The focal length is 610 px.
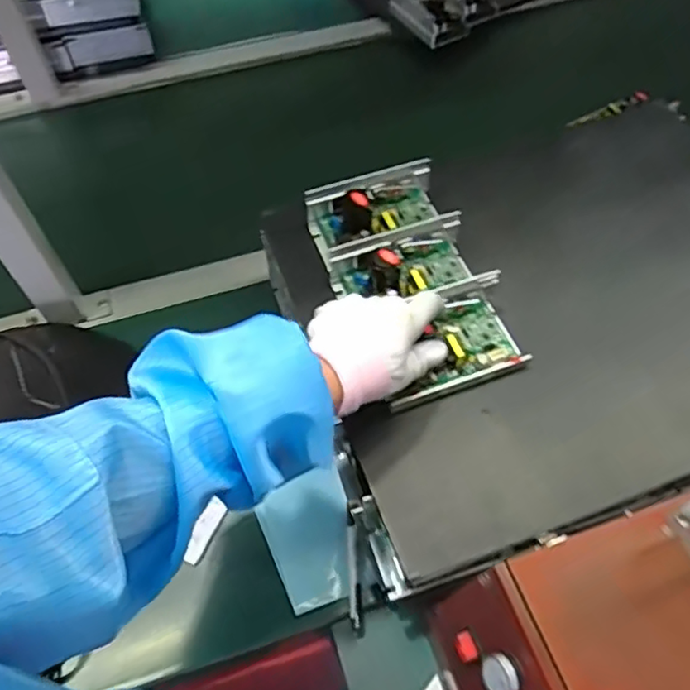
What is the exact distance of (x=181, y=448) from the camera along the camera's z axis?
1.126 ft

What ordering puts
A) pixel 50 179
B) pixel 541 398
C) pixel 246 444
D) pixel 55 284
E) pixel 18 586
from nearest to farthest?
pixel 18 586, pixel 246 444, pixel 541 398, pixel 55 284, pixel 50 179

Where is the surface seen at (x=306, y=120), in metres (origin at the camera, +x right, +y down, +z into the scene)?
(-0.063, -0.366, 0.994)

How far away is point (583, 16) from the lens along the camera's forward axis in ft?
3.304

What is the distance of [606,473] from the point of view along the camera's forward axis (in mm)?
485

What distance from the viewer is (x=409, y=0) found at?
3.321 ft

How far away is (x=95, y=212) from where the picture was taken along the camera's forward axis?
3.084 ft

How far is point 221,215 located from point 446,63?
0.436 meters

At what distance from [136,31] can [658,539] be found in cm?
101.7

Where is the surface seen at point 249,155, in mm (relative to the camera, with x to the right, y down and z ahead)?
(-155, -308, 989)

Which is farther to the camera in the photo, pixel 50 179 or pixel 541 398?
pixel 50 179

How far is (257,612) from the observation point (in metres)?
0.546

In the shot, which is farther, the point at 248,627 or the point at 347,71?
the point at 347,71

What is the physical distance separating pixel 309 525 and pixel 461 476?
171 millimetres

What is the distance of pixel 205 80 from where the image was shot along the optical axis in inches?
39.81

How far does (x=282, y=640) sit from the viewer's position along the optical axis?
54.7cm

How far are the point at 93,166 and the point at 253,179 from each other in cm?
24.6

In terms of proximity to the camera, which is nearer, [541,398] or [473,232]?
[541,398]

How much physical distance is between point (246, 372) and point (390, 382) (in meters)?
0.120

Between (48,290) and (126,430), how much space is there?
0.435 meters

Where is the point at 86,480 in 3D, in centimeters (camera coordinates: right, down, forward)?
(-13.0, 6.8, 30.6)

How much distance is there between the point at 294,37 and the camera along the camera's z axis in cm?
101.8

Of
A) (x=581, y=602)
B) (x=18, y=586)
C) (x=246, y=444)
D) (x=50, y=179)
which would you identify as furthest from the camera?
(x=50, y=179)
